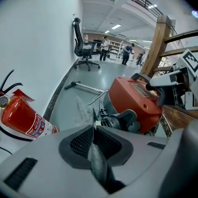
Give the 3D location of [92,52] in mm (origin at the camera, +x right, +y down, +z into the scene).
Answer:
(-121, -1002, 1054)

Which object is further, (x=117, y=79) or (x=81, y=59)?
(x=81, y=59)

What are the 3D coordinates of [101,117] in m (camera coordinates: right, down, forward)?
(0.011, 0.067, 0.209)

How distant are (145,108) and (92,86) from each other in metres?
0.814

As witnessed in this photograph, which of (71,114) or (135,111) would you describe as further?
(71,114)

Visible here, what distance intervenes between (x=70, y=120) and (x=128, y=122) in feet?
1.625

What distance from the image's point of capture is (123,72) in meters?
1.626

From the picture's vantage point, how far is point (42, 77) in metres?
0.327

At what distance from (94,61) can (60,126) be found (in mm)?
2294

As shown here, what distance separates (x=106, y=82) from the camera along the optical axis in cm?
104.8

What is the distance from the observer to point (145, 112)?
109 mm

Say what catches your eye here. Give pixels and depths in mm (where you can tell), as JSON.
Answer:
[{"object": "fire extinguisher", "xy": [21, 117]}, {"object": "grey hose connector", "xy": [123, 122], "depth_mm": 128}]

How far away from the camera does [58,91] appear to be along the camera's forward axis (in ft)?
2.063

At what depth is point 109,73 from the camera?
4.475 feet

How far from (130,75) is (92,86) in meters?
1.362

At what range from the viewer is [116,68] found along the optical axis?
1885 millimetres

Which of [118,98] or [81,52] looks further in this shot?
[81,52]

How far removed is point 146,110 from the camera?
0.360 feet
